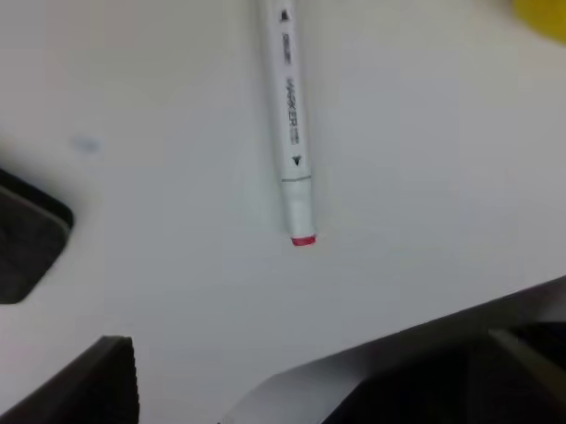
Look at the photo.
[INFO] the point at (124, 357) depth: 112 mm
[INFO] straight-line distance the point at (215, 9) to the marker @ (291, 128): 63 mm
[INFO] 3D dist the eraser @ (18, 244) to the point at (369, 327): 196 mm
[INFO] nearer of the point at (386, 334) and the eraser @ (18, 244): the eraser @ (18, 244)
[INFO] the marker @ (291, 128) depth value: 267 mm
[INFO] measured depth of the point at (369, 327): 335 mm
